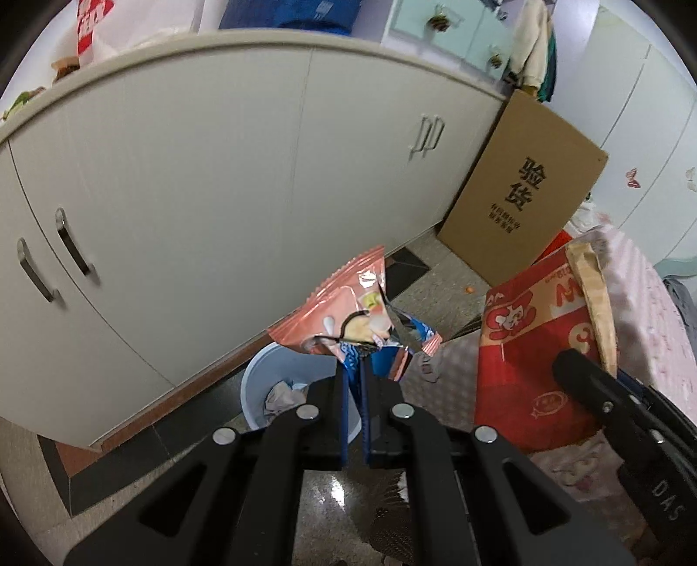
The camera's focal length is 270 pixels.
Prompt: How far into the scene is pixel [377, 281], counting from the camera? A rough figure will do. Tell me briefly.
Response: Roughly 124mm from the viewpoint.

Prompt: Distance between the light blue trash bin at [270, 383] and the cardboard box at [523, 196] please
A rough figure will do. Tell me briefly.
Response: About 1101mm apart.

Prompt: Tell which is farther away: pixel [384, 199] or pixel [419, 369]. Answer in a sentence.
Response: Pixel [384, 199] is further away.

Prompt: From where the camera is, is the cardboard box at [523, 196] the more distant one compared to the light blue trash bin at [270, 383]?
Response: Yep.

